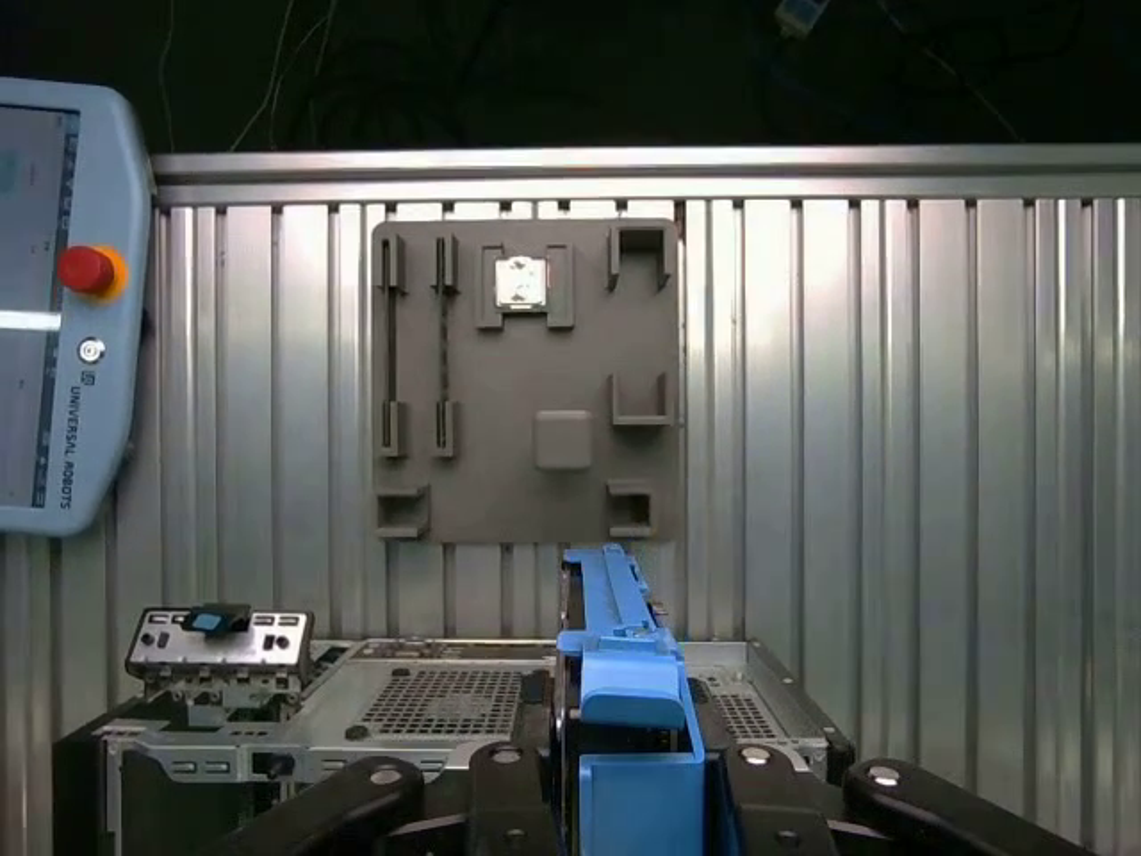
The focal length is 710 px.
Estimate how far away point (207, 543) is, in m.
0.489
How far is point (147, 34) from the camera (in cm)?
133.9
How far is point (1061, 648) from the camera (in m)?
0.478
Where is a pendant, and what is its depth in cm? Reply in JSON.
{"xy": [52, 304], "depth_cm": 45.4}
